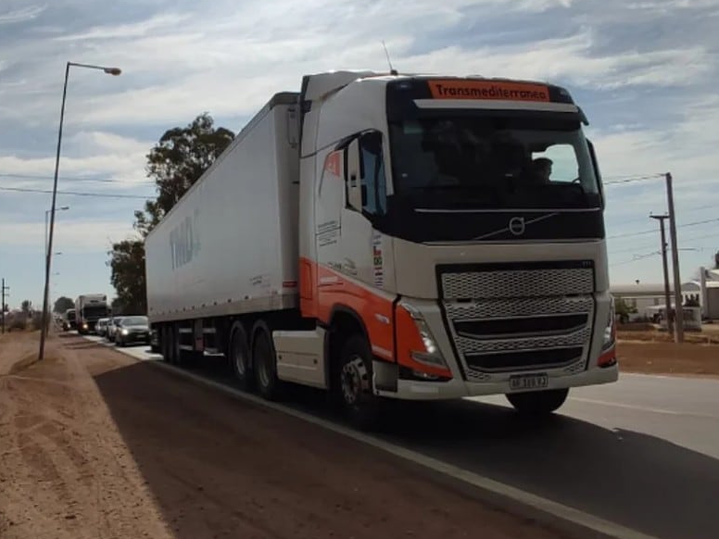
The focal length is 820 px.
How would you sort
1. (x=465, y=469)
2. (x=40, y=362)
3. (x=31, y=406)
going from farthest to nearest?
(x=40, y=362) → (x=31, y=406) → (x=465, y=469)

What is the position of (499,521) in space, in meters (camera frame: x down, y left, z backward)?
(1.61, -0.89, -5.29)

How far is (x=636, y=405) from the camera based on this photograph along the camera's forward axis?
10.7m

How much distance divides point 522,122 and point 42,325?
2401 centimetres

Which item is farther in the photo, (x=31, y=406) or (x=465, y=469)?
(x=31, y=406)

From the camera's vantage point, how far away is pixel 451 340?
7.54m

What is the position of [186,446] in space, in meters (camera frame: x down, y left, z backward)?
(1.80, 1.76, -8.30)

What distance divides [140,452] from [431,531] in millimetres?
3914

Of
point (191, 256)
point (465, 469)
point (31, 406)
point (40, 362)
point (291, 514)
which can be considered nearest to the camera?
point (291, 514)

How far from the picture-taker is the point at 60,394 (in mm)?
14163

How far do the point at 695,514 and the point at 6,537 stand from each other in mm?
4423

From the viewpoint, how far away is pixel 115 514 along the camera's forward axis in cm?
566

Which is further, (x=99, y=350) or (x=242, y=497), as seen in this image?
(x=99, y=350)

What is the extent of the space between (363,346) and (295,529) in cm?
350

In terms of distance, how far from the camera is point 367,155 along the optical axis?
26.8ft

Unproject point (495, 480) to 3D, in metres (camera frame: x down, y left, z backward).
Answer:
(1.64, -1.06, -6.47)

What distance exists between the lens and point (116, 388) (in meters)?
15.2

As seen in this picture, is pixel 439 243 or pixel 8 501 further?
pixel 439 243

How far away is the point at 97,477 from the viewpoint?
6.87m

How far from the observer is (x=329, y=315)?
30.3 feet

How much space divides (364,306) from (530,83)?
288cm

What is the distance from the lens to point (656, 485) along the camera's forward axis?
6.18 meters

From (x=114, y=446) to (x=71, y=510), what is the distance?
2.65m
